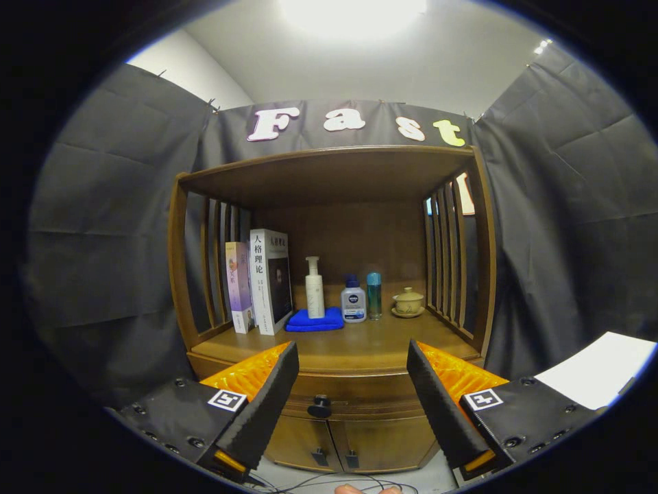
The dark round knob near (319,406) has a depth from the camera of 26.1 cm.
In camera coordinates, point (414,173) has a depth of 38.8 cm.
The estimated depth of the blue cloth near (307,324) from the camera is 46.6 cm.
A straight line from the countertop near (351,344) to the small white bottle near (352,300) would be 14.1 cm long.
distance from the blue cloth near (307,324) to the saucer near (408,315) is roughly 24.0 cm
When the countertop near (351,344) and the small white bottle near (352,300) are compared by camera distance, the farther is the small white bottle.
